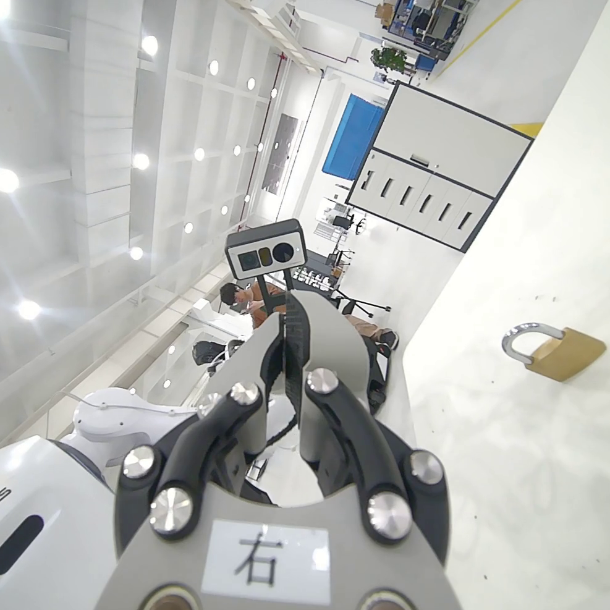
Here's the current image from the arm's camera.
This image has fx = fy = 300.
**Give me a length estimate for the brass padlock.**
63 millimeters

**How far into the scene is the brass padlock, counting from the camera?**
211 millimeters

